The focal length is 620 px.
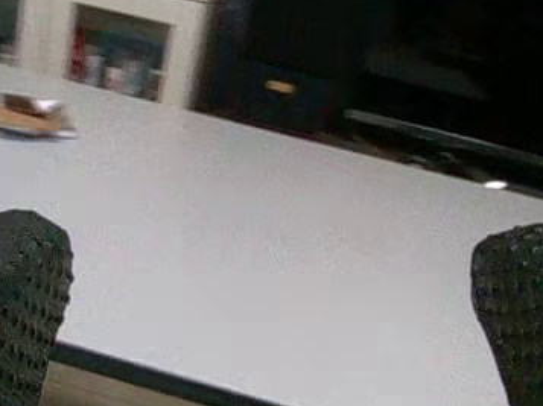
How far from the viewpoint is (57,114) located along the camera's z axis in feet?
2.36

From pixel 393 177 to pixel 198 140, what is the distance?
0.896 feet

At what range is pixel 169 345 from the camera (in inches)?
14.75

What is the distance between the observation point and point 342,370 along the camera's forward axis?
1.305ft

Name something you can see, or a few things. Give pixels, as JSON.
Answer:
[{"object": "white glass-door cabinet", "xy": [50, 19]}]

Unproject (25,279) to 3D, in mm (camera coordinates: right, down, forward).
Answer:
(-33, 10, 81)

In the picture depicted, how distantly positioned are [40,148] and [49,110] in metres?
0.08

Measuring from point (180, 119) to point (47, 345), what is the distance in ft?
2.75

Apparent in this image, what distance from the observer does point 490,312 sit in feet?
0.33

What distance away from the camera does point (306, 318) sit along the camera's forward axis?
0.45 meters

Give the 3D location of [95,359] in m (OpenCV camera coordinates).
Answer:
(-0.102, 0.091, 0.350)

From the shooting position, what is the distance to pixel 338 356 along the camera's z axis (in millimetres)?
411

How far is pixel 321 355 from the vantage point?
16.07 inches

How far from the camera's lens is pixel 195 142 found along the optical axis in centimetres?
81.9
